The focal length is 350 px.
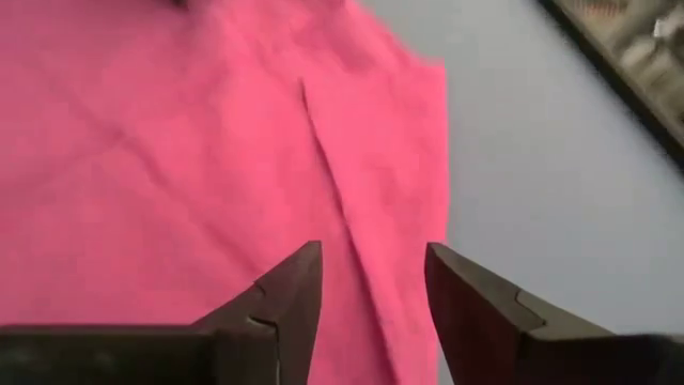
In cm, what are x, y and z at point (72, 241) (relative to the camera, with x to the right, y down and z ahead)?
(-11.8, 2.1, 15.1)

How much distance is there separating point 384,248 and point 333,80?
12.6cm

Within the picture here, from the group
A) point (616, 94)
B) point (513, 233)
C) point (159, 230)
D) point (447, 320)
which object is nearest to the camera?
point (447, 320)

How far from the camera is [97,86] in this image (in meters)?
0.190

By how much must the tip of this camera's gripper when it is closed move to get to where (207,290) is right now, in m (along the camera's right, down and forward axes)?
(-0.072, 0.025, 0.048)

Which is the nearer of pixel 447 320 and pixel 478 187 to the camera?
pixel 447 320

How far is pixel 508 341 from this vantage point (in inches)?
2.47

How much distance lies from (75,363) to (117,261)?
13.7 cm

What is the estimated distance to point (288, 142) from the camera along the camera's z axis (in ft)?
0.689

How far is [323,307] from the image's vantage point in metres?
0.169

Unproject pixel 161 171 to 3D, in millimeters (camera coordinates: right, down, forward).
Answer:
(-93, -11, 178)

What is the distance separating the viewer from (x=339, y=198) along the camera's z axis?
0.202 m

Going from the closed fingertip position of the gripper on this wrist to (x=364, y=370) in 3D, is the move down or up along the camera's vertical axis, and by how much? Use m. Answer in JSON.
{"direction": "down", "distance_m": 0.064}

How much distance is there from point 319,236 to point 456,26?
0.863ft

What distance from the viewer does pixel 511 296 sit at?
70 millimetres

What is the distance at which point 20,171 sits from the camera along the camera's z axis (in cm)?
15.8

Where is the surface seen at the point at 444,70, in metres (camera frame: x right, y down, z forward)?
(0.085, -0.104, 0.291)

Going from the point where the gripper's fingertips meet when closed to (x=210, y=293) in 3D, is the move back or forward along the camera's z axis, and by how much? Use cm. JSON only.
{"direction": "forward", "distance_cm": 4.8}

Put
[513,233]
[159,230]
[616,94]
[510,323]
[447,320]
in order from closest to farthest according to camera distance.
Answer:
[510,323]
[447,320]
[159,230]
[513,233]
[616,94]

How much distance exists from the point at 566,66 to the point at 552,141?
0.124 meters

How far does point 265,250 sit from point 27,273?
96 mm

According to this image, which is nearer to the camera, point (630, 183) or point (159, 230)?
point (159, 230)

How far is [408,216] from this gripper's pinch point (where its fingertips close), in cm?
10.5

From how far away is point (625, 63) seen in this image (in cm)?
35.5

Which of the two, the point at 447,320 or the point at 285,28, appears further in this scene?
the point at 285,28

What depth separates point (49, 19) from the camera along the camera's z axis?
0.201m

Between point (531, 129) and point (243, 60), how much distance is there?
9.16 inches
